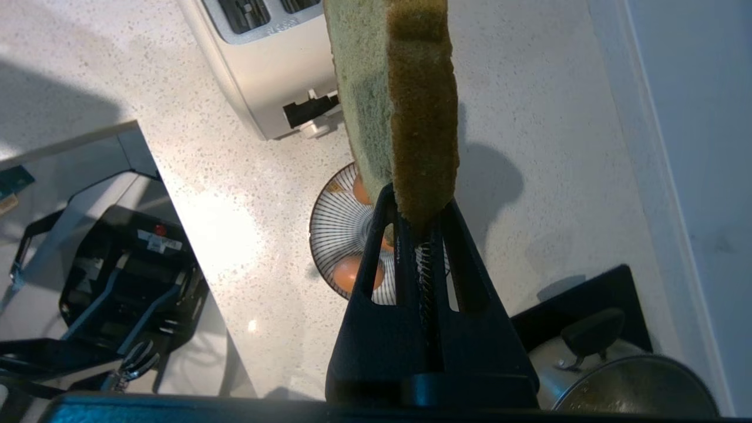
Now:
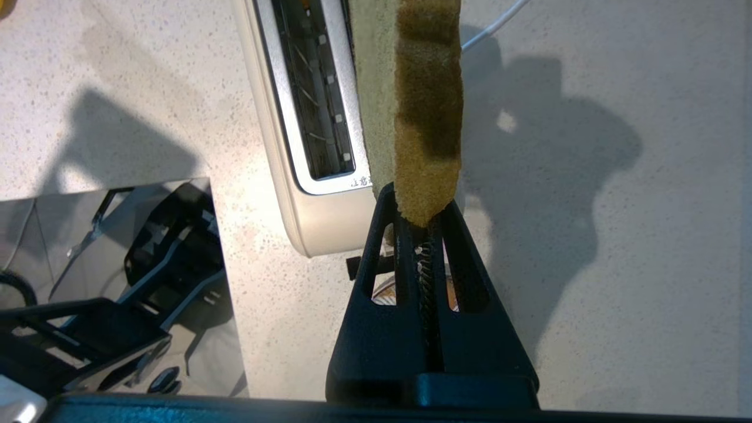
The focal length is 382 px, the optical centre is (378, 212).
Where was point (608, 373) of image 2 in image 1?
[544, 222]
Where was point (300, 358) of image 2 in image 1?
[269, 277]
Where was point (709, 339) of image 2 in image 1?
[611, 172]
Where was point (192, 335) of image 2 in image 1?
[155, 372]
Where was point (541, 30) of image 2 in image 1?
out of view
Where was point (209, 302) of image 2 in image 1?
[166, 332]
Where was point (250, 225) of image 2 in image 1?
[189, 157]
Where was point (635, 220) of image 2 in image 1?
[526, 84]
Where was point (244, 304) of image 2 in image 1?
[201, 237]
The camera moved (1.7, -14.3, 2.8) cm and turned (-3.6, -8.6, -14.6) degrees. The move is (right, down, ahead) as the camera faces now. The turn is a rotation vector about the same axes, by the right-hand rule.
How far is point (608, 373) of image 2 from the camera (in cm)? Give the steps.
Match in image 1: (544, 222)
Lens distortion: small
With the camera's turn undone = (544, 222) rotated by (3.6, 8.6, 14.6) degrees = (611, 250)
Parallax in y = 250 - 373 = -123 px
Pixels from centre = 250 - 212 = 38 px
Depth = (focal length * move down - pixels from centre * move ahead) / parallax = (382 * (-14.3) - 38 * 2.8) / (-123) = (-5462.6 - 106.4) / (-123) = -5569 / (-123) = 45.3 cm
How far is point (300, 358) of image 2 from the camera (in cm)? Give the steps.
Match in image 1: (269, 277)
Lens distortion: small
With the camera's turn undone = (269, 277) rotated by (3.6, 8.6, 14.6) degrees = (320, 230)
Parallax in y = 230 - 358 = -128 px
Pixels from centre = 230 - 212 = 18 px
Depth = (focal length * move down - pixels from centre * move ahead) / parallax = (382 * (-14.3) - 18 * 2.8) / (-128) = (-5462.6 - 50.4) / (-128) = -5513 / (-128) = 43.1 cm
